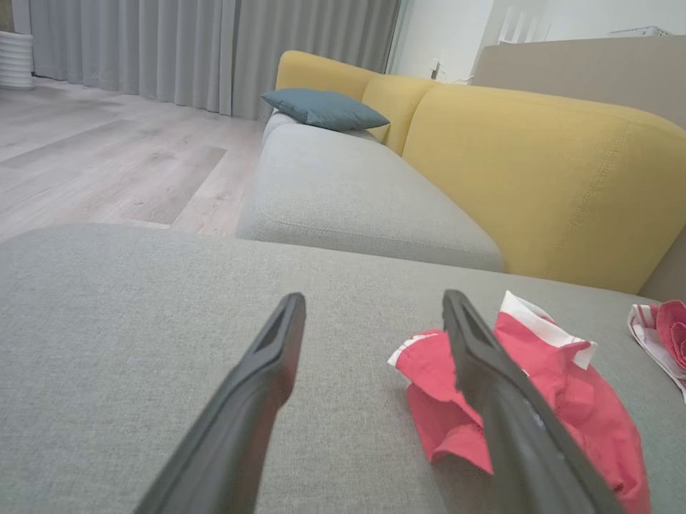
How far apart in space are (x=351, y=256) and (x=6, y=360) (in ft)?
1.159

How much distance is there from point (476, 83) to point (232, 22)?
2536 millimetres

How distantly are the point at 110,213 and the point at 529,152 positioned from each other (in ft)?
4.271

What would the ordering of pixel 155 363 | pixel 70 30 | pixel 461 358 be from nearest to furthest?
pixel 461 358
pixel 155 363
pixel 70 30

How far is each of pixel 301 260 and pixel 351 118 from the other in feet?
4.712

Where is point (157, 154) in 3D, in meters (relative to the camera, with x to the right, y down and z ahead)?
(-0.973, -0.539, 1.921)

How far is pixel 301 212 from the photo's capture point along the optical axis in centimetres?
66.1

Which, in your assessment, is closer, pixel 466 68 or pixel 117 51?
pixel 466 68

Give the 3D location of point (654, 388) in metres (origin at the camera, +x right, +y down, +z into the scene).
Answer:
(0.320, 0.135, 0.319)

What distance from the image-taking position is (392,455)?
216 millimetres

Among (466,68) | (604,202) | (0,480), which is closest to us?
(0,480)

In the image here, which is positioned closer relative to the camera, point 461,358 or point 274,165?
point 461,358

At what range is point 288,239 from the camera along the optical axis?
0.631 m

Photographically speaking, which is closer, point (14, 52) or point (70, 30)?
point (14, 52)

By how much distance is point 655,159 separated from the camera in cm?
59.4

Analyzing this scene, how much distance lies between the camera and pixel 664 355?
36.3 cm

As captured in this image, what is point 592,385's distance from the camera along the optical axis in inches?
8.62

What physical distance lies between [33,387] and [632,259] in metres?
0.939

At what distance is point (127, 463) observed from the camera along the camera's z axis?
188mm

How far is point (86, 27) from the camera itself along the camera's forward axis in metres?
3.113

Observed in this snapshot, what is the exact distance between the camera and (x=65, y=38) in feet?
10.263

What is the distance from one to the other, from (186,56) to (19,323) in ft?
12.269

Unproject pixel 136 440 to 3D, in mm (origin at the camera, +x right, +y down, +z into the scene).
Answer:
(-118, 105, 200)
